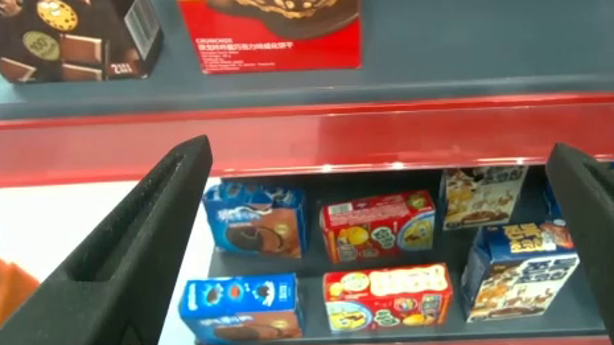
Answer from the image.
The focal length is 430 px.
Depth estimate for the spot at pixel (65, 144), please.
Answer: 10 inches
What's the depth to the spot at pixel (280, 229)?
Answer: 23 inches
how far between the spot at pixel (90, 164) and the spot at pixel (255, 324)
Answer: 12 inches
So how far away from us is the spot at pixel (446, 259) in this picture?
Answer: 22 inches
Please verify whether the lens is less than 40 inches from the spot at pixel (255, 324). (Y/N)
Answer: Y
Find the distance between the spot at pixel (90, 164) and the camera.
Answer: 10 inches
